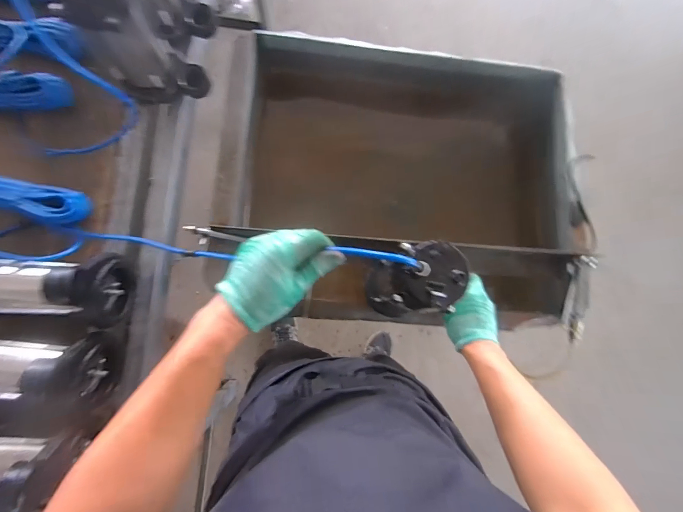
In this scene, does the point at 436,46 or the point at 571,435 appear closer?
the point at 571,435

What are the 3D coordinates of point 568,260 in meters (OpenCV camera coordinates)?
(0.449, 0.010, 0.646)

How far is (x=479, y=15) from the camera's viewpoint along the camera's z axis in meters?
1.757

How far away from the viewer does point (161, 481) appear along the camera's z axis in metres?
0.301

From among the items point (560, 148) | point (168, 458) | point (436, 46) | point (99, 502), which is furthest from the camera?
point (436, 46)

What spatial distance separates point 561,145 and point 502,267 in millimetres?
302

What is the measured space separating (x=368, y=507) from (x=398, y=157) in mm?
741

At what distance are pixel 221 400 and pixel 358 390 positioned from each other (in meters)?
0.924

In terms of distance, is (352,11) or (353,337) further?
(352,11)

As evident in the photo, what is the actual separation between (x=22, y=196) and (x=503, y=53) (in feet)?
6.872

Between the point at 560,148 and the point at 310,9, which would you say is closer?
the point at 560,148

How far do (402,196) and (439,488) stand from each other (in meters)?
0.689

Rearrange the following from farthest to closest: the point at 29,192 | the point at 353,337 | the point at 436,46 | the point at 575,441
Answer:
the point at 436,46
the point at 353,337
the point at 29,192
the point at 575,441

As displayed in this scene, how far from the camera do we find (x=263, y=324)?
1.105ft

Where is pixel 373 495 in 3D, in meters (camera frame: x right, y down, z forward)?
(0.023, 0.176, 0.241)

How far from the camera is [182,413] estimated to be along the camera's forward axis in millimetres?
311

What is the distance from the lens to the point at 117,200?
610 millimetres

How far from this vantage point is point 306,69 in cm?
74.8

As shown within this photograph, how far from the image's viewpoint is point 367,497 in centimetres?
23.8

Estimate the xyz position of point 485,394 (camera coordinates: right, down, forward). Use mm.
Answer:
(211, 203, 477)

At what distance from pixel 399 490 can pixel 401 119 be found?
750 mm

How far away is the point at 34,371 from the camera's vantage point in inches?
16.66

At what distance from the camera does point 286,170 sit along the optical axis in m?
0.834
